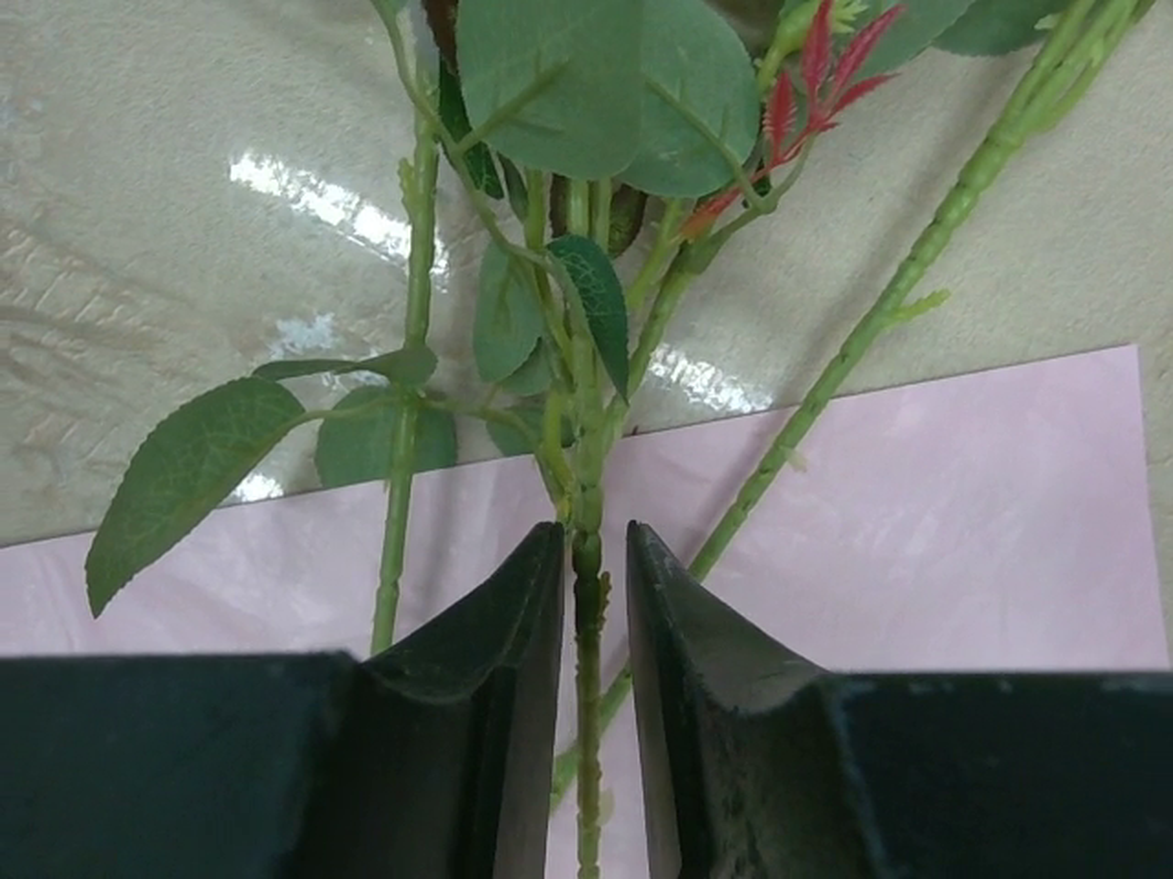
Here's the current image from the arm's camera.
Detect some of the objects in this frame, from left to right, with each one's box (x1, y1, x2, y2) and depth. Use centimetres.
pink paper sheet: [0, 348, 1169, 879], 18.0 cm
clear plastic sheet: [0, 0, 1173, 588], 16.6 cm

